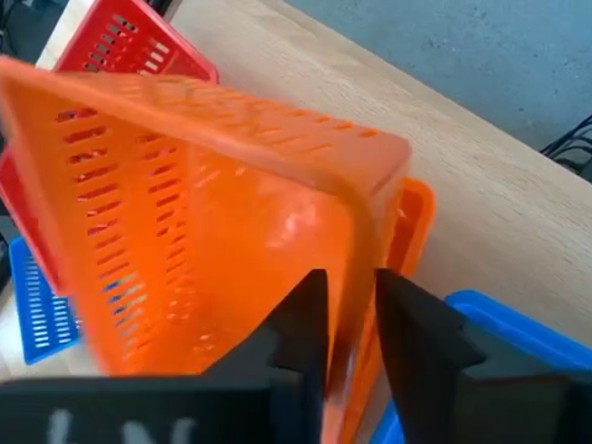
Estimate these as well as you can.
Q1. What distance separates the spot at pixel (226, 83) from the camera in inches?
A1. 10.3 inches

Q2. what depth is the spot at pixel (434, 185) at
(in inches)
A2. 7.8 inches

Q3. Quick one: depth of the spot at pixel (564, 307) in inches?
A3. 6.5 inches

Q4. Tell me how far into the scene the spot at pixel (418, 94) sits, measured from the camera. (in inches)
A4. 8.0 inches

